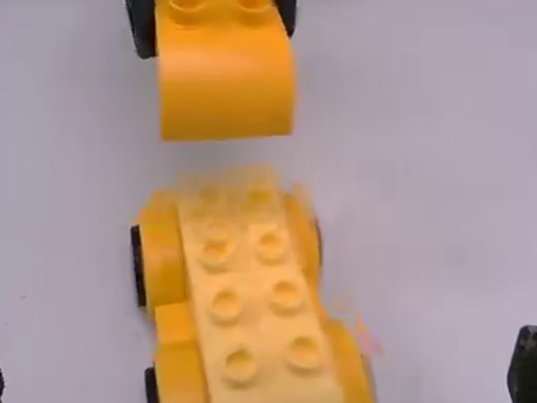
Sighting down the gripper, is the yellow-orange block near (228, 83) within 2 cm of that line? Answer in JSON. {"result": false}
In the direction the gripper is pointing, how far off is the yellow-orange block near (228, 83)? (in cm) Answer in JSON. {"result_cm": 4.6}
